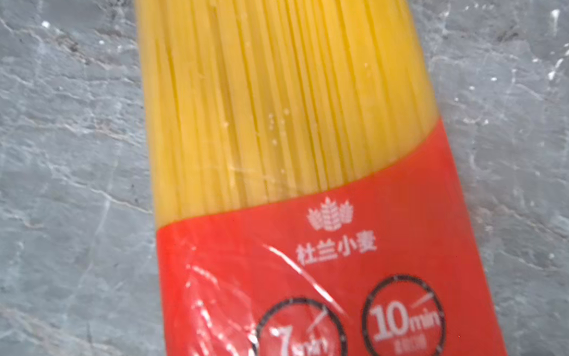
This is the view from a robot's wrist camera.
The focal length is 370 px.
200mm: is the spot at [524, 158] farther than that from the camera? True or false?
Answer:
False
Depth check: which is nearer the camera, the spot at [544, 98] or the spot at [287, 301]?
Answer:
The spot at [287, 301]
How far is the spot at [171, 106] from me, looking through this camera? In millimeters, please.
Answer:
Approx. 107mm
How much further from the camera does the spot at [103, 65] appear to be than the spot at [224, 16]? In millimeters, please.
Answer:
Approx. 24mm
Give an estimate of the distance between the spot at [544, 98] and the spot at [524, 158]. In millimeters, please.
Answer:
Approx. 26mm
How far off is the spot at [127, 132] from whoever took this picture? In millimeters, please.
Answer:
Approx. 129mm
